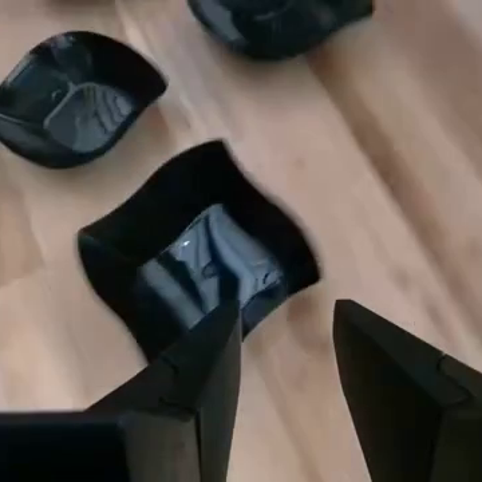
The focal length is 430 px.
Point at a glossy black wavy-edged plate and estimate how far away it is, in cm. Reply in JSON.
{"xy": [81, 86], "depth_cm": 25.1}
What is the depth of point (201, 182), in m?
0.215
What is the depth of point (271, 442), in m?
0.193
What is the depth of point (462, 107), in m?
0.225
